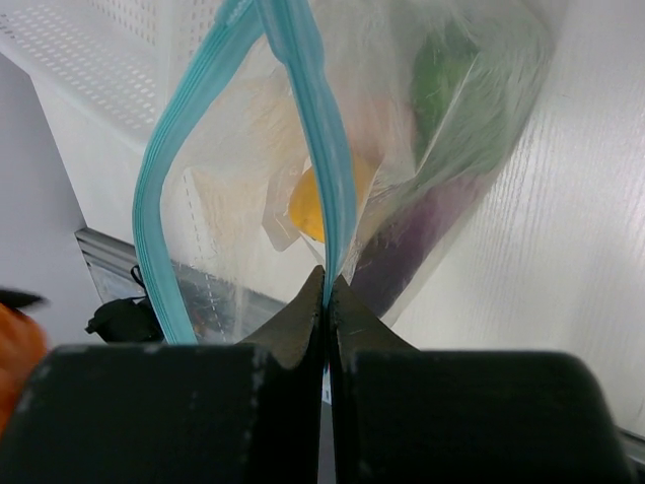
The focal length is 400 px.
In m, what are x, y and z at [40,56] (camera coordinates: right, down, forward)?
(-0.285, -0.188, 0.402)

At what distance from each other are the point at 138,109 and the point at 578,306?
43.7cm

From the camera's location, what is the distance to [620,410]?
12.62 inches

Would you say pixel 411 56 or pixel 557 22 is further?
pixel 411 56

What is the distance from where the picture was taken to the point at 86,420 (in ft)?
0.103

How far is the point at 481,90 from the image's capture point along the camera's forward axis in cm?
28.6

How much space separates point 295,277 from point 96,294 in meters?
0.614

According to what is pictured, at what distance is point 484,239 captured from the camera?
326mm

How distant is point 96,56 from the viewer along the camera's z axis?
0.418 metres

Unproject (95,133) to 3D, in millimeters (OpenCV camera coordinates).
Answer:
(-343, -164, 600)

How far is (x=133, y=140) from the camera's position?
1.249 feet

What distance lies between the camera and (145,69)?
421 millimetres

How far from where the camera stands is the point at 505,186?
29.8 cm

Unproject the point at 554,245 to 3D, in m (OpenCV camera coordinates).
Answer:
(0.176, 0.002, 0.296)

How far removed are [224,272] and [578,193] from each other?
1.397 ft

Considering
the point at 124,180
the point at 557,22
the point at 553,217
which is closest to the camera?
the point at 557,22

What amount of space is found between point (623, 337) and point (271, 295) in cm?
37.3

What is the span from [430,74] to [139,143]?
0.271 metres

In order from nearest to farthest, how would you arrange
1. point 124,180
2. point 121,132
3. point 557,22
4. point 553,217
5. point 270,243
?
point 557,22, point 553,217, point 121,132, point 270,243, point 124,180

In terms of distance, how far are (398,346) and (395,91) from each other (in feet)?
0.945

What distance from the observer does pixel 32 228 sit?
0.734m

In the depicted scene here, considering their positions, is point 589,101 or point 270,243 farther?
point 270,243

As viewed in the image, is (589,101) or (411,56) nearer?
(589,101)
